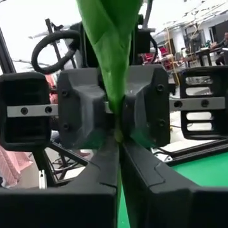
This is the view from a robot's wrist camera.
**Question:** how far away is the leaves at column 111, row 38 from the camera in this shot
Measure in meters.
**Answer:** 0.086 m

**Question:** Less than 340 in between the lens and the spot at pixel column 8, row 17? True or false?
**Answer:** True

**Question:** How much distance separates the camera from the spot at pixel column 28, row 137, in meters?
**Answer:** 0.177 m

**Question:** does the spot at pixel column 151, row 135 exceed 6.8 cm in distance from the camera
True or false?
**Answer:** True

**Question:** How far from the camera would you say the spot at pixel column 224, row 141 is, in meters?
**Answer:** 0.771 m

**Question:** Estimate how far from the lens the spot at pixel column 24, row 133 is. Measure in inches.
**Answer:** 6.9 in

